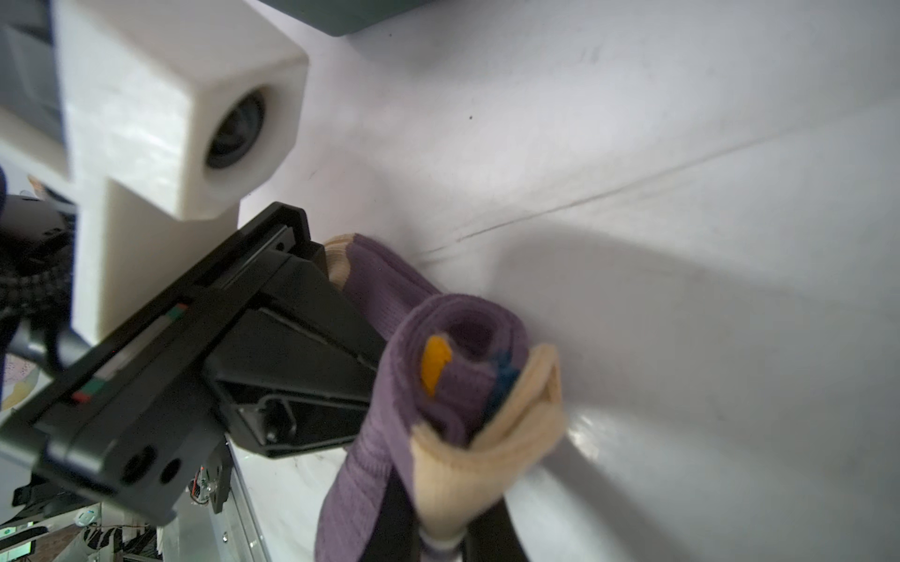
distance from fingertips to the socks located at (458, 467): 37 mm
